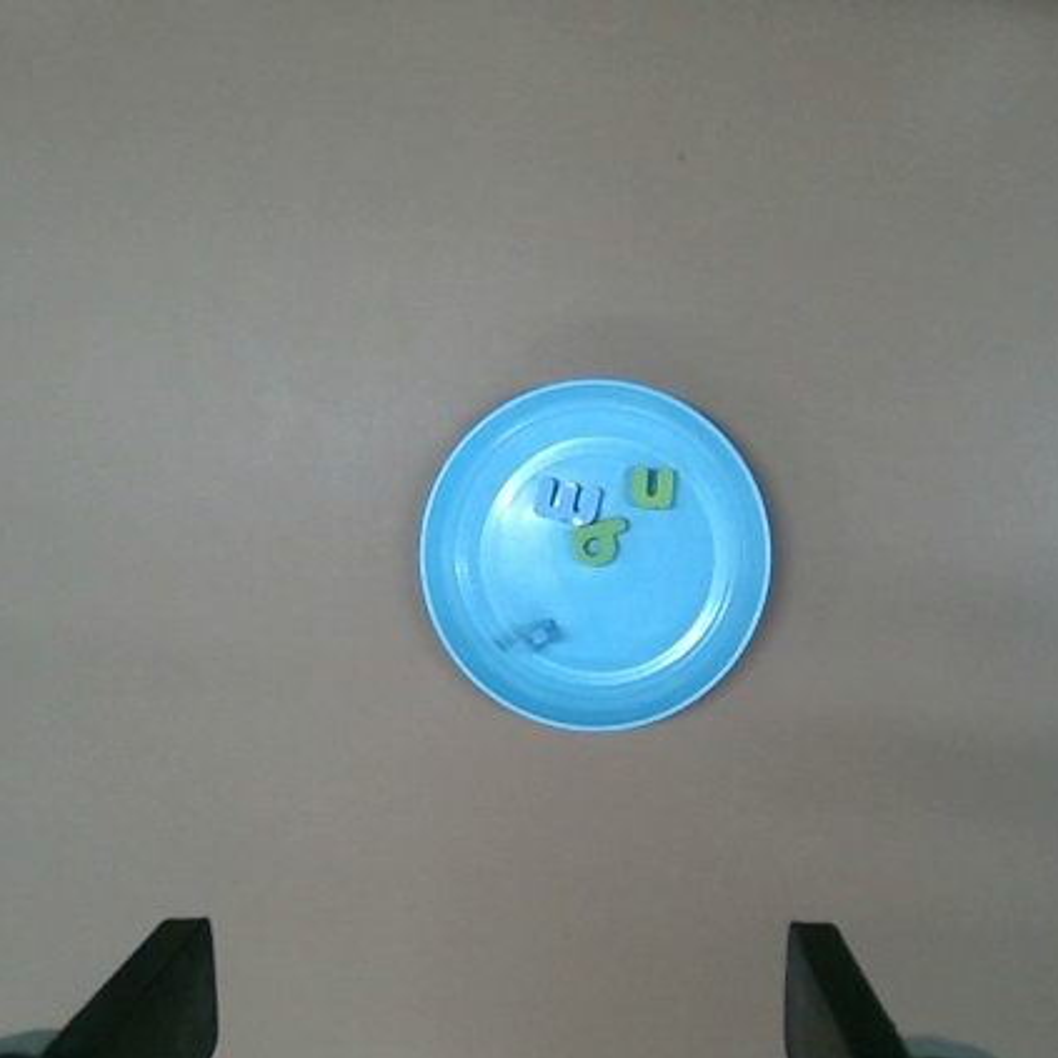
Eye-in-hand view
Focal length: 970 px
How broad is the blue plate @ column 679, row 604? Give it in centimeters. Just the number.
20.1
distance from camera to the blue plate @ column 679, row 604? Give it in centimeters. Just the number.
56.2
